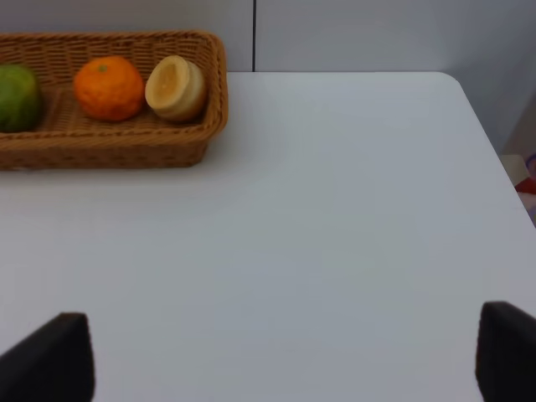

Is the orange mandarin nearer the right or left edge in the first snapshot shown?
left
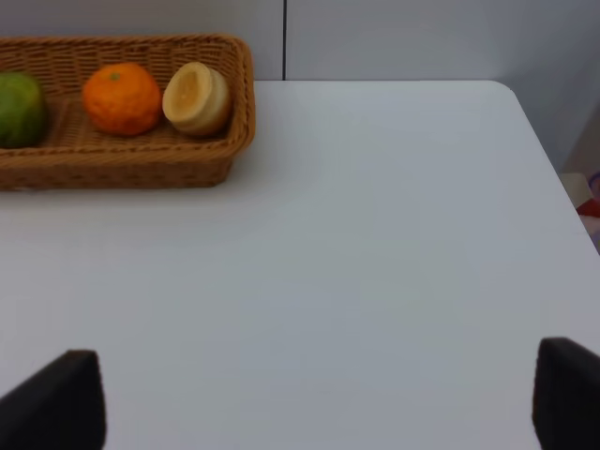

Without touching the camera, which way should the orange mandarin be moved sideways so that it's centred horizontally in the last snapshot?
right
